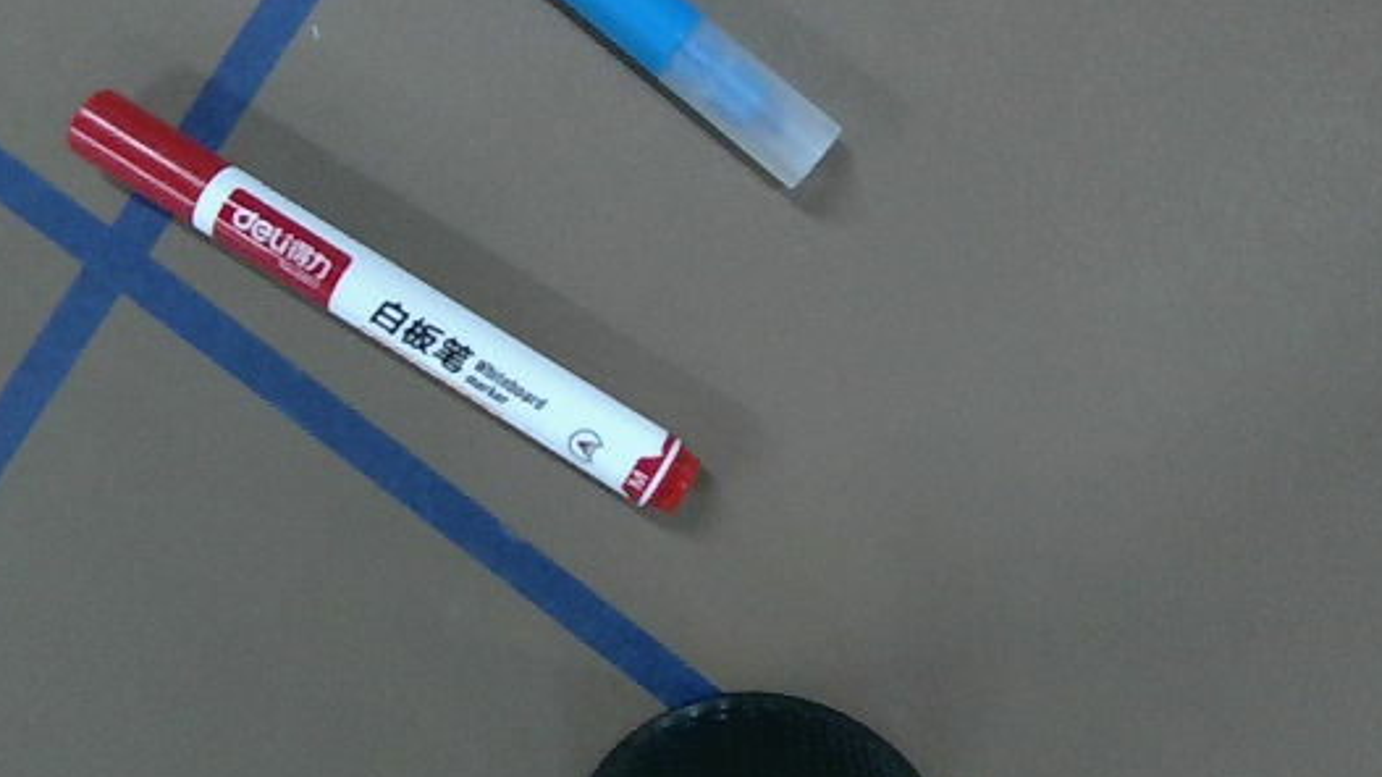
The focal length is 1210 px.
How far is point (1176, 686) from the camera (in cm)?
24.3
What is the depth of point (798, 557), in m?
0.250
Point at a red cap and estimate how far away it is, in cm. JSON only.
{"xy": [140, 150], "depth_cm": 24.4}
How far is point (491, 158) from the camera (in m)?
0.251
